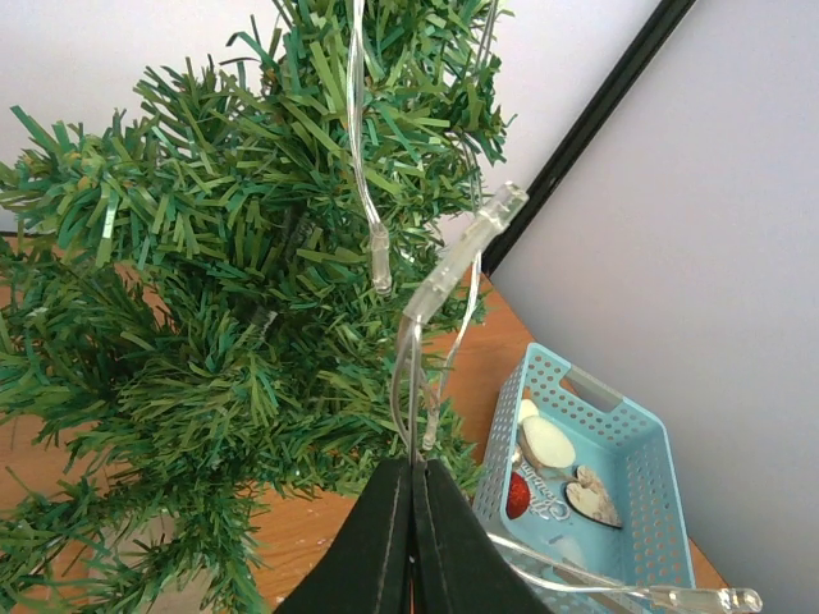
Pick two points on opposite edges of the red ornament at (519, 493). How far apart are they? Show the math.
Real size ≈ 3.9 cm
Opposite edges: (516, 517), (522, 477)
Size in pixels = √((522 - 516)² + (517 - 477)²) = 40 px
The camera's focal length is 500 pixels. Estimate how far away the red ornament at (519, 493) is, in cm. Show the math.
Depth = focal length · real size / size in pixels = 500 · 3.9 / 40 = 48.8 cm
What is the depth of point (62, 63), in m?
0.437
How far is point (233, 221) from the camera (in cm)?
15.2
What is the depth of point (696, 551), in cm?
63.2
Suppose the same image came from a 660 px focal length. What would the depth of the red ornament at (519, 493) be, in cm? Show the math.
Depth = focal length · real size / size in pixels = 660 · 3.9 / 40 = 64.3 cm
